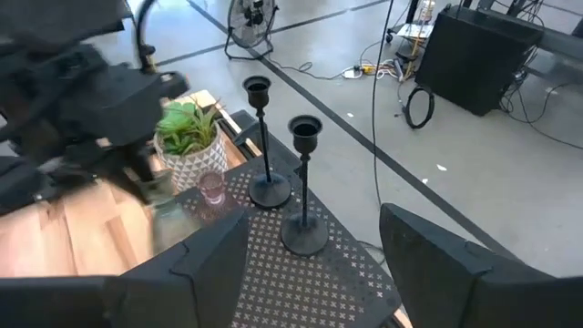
Operator: 60 centimetres forward along the gripper axis — would that still leave it short of the black candle stick holder near (304, 227)? (yes/no)
Robot: no
Operator: In the hand cam, gripper up or down to aim squarely at the black candle stick holder near (304, 227)?
Robot: Down, in its own frame.
